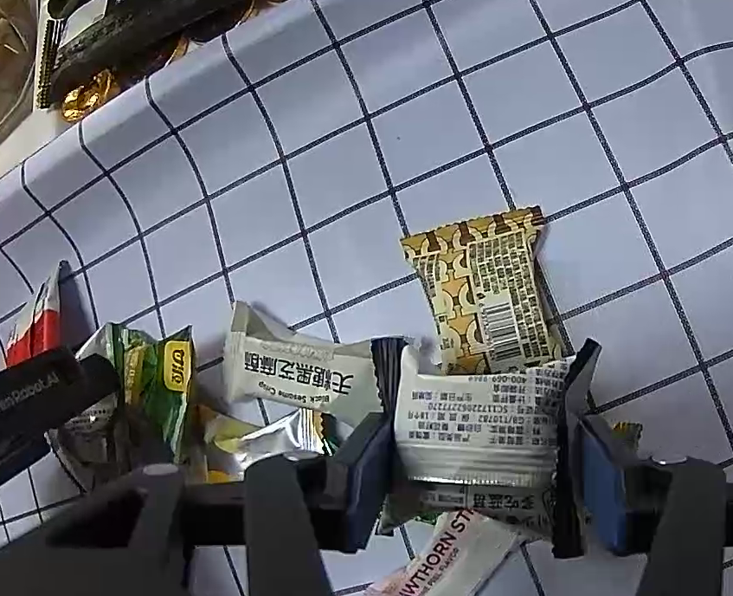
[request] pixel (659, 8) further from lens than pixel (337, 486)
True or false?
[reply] True.
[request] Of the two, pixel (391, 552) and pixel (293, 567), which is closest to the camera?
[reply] Pixel (293, 567).
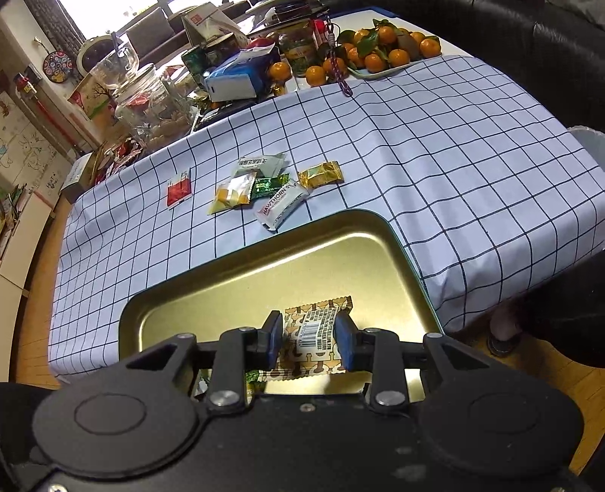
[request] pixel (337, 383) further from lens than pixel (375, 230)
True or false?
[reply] False.
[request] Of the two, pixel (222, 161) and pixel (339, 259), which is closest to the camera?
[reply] Pixel (339, 259).
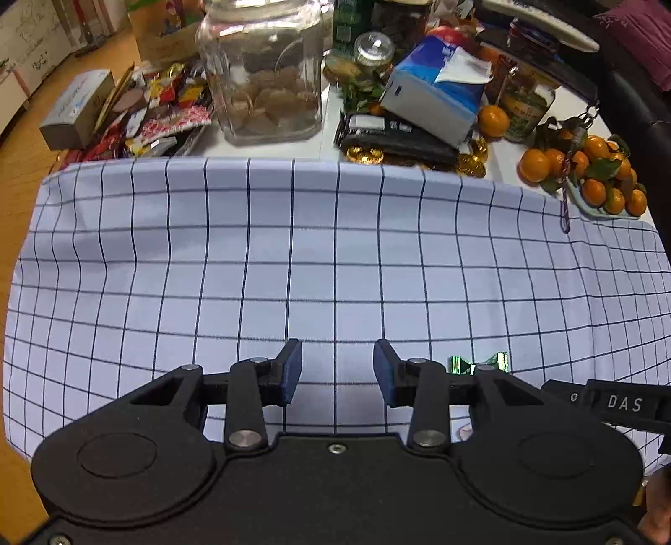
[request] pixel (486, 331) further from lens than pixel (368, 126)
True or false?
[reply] False.
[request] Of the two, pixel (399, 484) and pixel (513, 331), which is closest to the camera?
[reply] Pixel (399, 484).
